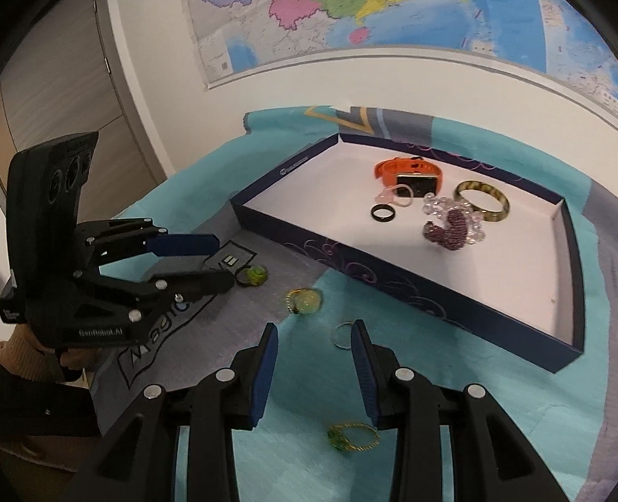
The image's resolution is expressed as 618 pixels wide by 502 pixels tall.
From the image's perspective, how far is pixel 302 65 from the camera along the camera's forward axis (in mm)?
367

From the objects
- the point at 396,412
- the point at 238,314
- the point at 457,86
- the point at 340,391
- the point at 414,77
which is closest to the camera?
the point at 396,412

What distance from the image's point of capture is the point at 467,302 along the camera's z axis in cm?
10.8

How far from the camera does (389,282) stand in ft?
0.471

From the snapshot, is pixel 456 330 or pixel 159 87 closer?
pixel 456 330

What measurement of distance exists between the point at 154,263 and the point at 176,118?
91.6 centimetres

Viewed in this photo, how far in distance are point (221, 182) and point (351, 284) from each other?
262mm

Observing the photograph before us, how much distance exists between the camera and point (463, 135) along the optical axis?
0.861 ft

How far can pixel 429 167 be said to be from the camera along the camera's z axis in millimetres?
239

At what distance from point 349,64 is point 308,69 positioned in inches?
3.51

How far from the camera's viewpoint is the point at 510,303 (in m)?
0.125

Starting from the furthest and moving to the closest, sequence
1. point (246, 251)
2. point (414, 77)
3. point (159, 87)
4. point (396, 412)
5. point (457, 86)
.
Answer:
point (159, 87) > point (414, 77) > point (457, 86) > point (246, 251) > point (396, 412)

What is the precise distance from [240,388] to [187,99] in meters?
0.944

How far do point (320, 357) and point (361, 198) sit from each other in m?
0.158

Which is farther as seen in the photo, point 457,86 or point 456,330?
point 457,86

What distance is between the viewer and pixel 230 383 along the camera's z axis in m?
0.069

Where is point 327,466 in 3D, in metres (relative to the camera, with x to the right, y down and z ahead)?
(0.009, 0.107, 0.087)

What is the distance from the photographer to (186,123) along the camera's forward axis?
78.9 centimetres

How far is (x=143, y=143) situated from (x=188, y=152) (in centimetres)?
40.5

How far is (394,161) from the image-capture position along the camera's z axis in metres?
0.248

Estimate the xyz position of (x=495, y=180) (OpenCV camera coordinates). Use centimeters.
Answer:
(19.8, -8.0, 20.1)

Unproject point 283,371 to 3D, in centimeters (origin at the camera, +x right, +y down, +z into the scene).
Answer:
(-1.5, 7.0, 13.2)

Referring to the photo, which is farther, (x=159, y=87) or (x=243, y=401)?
(x=159, y=87)
